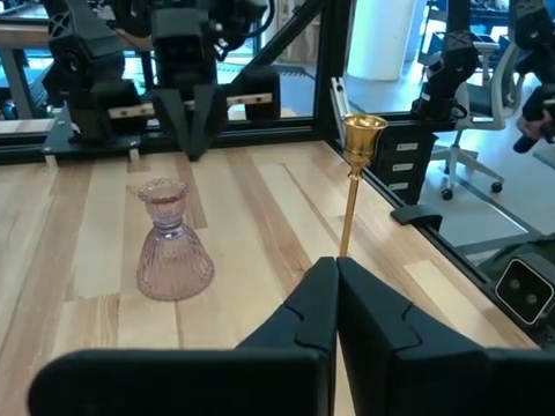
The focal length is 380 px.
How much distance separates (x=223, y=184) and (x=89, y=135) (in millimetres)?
214

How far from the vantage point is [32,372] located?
0.273m

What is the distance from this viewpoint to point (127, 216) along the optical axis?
1.466 feet

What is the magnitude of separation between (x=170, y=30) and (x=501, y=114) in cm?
210.2

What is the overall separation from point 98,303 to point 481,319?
334 millimetres

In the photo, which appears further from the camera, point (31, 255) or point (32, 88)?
point (32, 88)

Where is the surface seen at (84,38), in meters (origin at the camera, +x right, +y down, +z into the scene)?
(-0.234, -0.207, 0.472)

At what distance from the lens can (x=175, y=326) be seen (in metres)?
0.309

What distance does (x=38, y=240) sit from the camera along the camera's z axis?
40.2 cm

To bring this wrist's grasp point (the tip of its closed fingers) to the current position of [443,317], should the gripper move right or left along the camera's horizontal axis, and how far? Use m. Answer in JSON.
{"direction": "right", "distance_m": 0.129}

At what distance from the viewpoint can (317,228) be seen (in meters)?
0.435

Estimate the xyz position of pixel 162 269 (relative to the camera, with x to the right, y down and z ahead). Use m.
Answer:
(-0.106, 0.057, 0.354)

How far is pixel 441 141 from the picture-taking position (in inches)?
102.77

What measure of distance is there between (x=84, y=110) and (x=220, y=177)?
0.677 ft

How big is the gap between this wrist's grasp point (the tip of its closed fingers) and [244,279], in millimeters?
260

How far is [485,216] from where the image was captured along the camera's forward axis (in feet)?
6.787

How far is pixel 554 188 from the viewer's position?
236.0 cm

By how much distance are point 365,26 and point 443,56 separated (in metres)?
3.865

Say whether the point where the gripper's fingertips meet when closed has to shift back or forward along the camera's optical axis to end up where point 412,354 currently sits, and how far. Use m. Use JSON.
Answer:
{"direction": "back", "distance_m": 0.054}

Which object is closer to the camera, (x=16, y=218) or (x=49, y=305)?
(x=49, y=305)

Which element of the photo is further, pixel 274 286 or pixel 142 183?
pixel 142 183

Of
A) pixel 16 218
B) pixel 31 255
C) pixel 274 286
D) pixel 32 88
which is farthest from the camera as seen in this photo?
pixel 32 88

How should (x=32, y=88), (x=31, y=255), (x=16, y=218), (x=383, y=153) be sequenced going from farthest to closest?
(x=32, y=88) > (x=383, y=153) > (x=16, y=218) > (x=31, y=255)

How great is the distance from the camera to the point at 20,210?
45.1 cm

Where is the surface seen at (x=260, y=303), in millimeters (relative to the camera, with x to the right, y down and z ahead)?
(-14, 84, 333)

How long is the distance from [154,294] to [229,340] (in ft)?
0.285

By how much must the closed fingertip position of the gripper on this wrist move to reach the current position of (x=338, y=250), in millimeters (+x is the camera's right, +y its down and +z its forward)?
(48, 26, 293)
